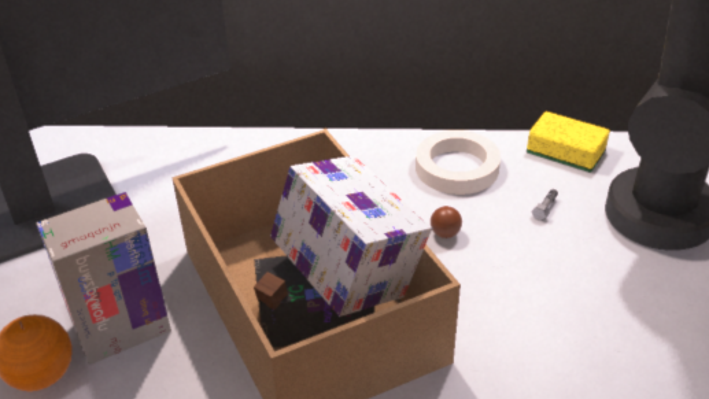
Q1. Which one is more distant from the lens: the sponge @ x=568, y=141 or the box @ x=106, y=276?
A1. the sponge

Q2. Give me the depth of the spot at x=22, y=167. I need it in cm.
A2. 101.8 centimeters

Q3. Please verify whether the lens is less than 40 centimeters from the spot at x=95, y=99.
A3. no

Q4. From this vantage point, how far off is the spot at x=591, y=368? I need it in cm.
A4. 88.5 centimeters

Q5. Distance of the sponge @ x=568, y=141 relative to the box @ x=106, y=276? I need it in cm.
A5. 63.3 centimeters

